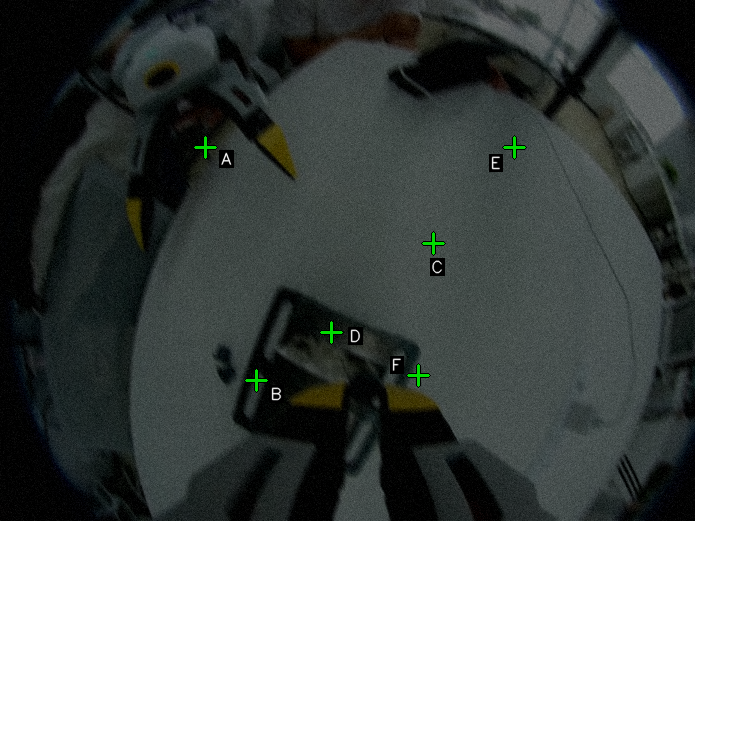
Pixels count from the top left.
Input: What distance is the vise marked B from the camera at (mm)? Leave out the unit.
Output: 185
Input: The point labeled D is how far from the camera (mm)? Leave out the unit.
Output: 155
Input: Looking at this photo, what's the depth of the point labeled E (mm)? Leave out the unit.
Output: 246
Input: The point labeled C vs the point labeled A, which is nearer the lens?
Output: point labeled C
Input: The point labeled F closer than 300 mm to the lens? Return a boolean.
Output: true
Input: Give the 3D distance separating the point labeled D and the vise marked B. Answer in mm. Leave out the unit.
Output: 102
